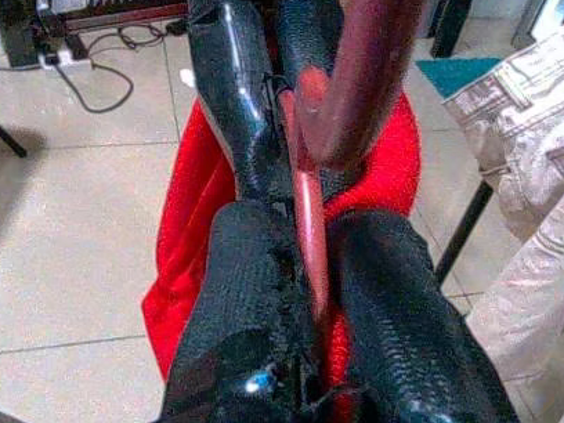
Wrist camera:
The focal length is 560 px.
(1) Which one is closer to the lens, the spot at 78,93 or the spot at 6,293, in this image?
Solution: spot at 6,293
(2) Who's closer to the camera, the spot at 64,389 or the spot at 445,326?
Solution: spot at 445,326
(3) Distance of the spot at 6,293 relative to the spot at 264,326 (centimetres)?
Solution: 106.8
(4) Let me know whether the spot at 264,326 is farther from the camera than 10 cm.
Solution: No
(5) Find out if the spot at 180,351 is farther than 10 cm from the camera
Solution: No
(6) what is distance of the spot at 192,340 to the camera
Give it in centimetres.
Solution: 6.5
